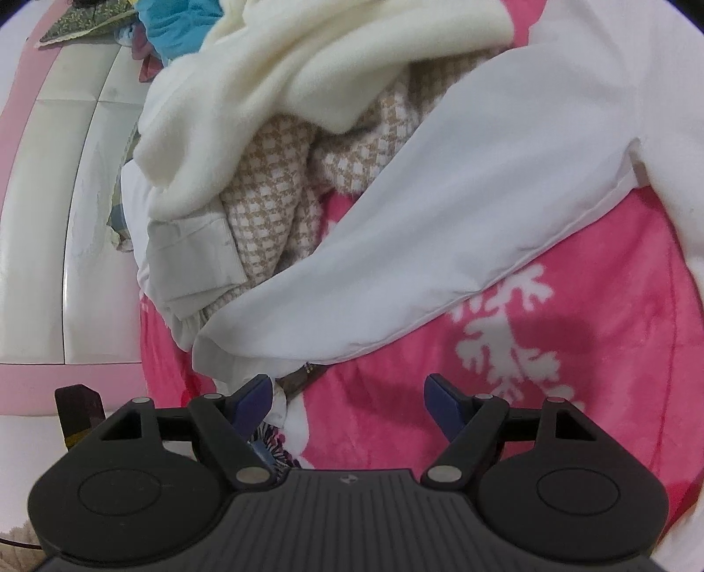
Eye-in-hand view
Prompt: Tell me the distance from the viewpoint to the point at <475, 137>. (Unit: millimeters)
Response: 165 millimeters

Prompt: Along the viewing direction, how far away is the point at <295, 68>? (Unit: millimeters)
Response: 145 millimeters

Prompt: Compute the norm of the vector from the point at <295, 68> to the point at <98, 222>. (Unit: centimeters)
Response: 64.0 centimeters

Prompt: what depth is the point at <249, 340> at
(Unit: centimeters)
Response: 29.7 centimeters

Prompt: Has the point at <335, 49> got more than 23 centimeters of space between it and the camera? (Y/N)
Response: N

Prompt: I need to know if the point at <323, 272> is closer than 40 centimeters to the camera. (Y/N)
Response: Y

